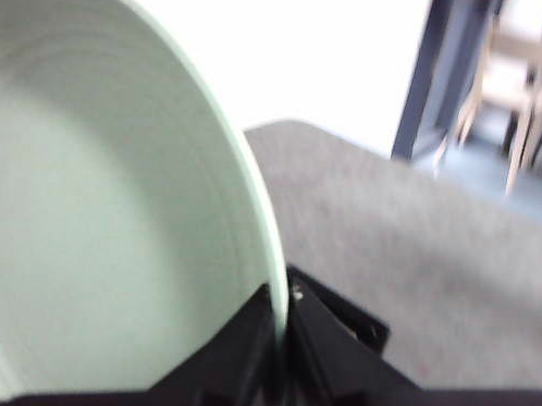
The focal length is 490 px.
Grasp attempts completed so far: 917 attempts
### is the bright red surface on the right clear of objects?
The surface is grey, not red.

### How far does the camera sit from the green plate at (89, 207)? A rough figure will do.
0.18 m.

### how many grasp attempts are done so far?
917 attempts

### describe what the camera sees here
A pale green plate fills the left side, close to the camera, with black gripper parts below it, a speckled grey surface behind and a blurry wooden chair in the background.

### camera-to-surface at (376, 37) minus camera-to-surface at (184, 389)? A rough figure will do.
1.22 m.

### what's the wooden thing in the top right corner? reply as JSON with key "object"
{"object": "chair"}

